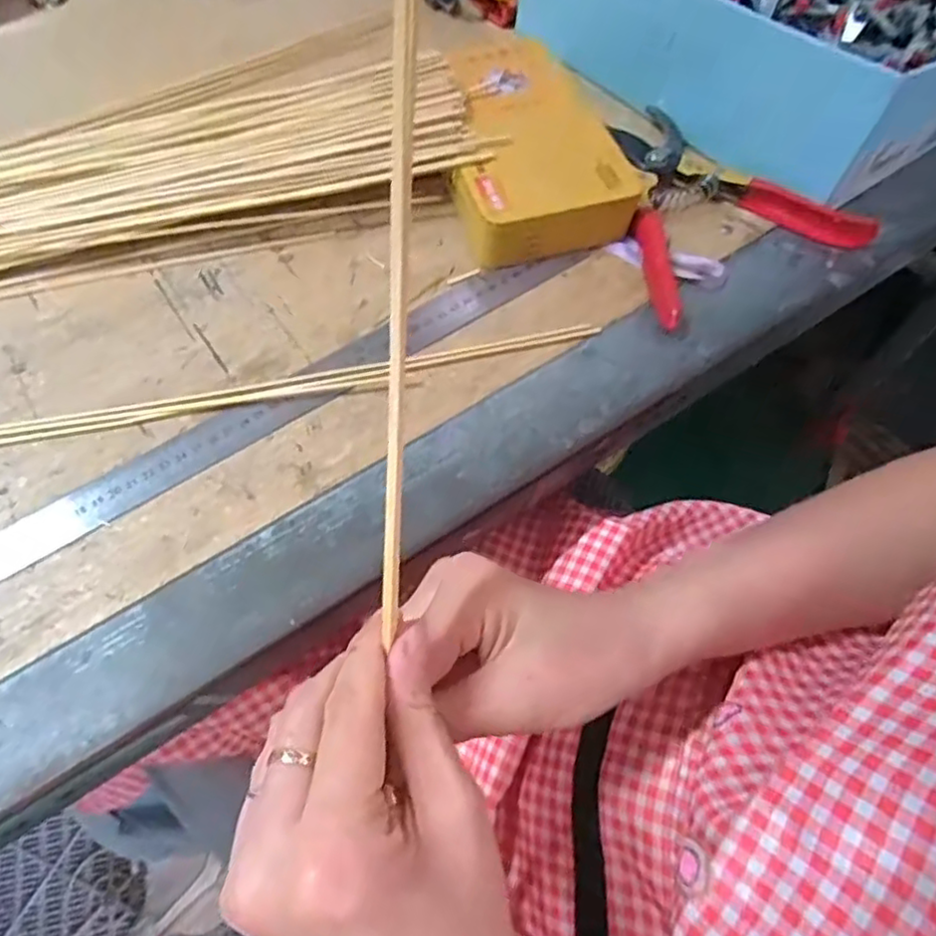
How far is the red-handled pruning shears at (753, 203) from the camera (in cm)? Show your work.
Opposite edges: (655, 312), (874, 219)
Real span across the view ≈ 16.0 cm
Span in the image = √((874 − 655)² + (312 − 219)²) = 238 px
Focal length ≈ 660 px
Distance from the camera = focal length × real span / span in the image = 660 × 16.0 / 238 = 44.4 cm
